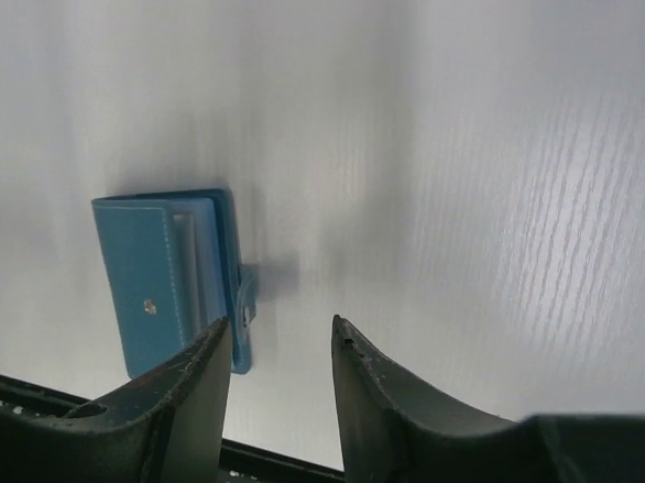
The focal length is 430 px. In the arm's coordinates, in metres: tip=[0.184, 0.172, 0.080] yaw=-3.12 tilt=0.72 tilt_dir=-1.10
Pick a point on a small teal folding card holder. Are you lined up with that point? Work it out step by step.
Small teal folding card holder: at (176, 275)
Where the gripper would land, going straight down: (335, 277)
Error right in the picture ~ -0.063 m
Error up in the picture ~ 0.004 m
Picture right, in the arm's axes = (cos(yaw), sin(yaw)) = (cos(-3.12), sin(-3.12)) = (-1.000, -0.022)
Picture up, in the arm's axes = (-sin(yaw), cos(yaw)) = (0.022, -1.000)
Move = error right * picture right + error up * picture up = -0.063 * (-1.000, -0.022) + 0.004 * (0.022, -1.000) = (0.063, -0.003) m
Goal = tip + move = (0.184, 0.172) + (0.063, -0.003) = (0.247, 0.169) m
Distance to move = sqrt(0.063**2 + (-0.003)**2) = 0.063 m
Lined up (within 0.02 m)? 0.063 >= 0.02, so no
